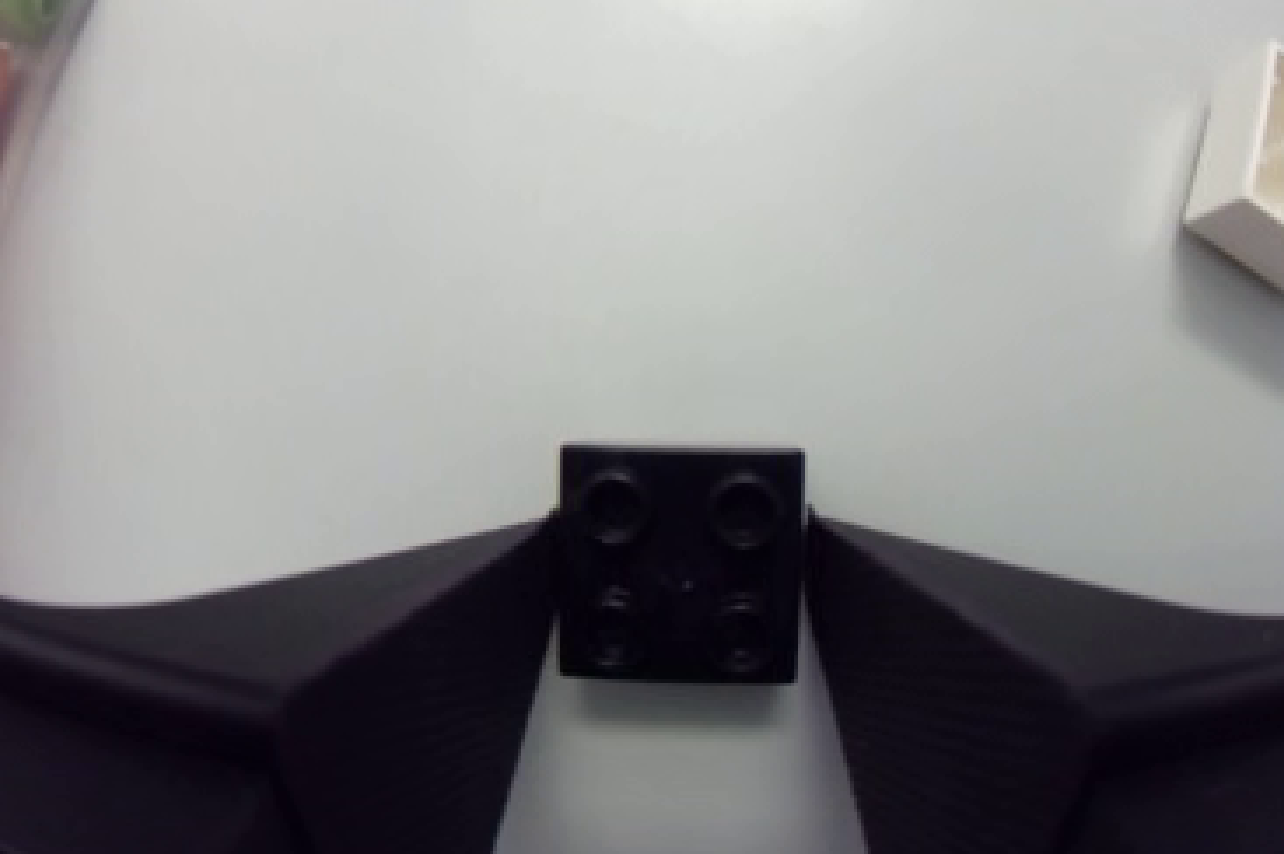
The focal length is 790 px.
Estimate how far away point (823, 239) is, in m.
0.120
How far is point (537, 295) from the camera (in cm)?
12.1
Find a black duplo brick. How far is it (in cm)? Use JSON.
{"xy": [683, 561], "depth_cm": 9.4}
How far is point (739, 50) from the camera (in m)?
0.124
